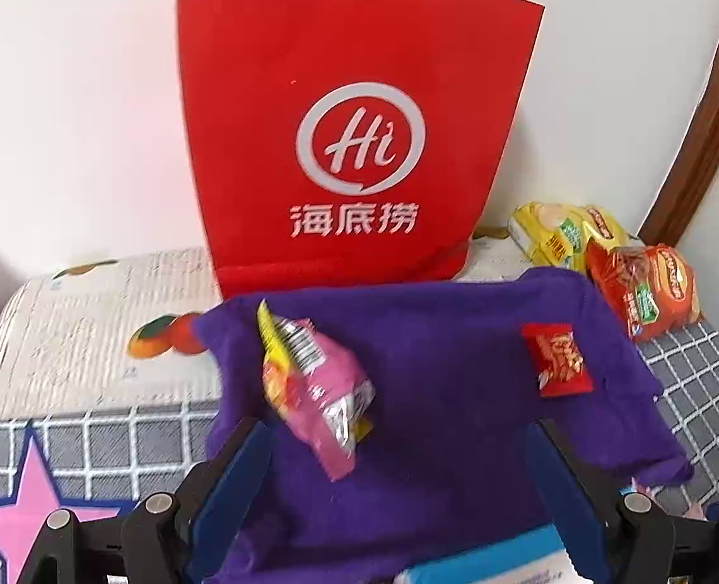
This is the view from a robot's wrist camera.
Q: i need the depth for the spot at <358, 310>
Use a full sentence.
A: As far as I can tell, the spot at <358, 310> is 313 millimeters from the camera.
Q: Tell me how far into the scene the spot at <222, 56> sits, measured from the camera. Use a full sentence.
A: The spot at <222, 56> is at a depth of 182 millimeters.
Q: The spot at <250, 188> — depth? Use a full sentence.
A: In this image, the depth of the spot at <250, 188> is roughly 254 millimeters.
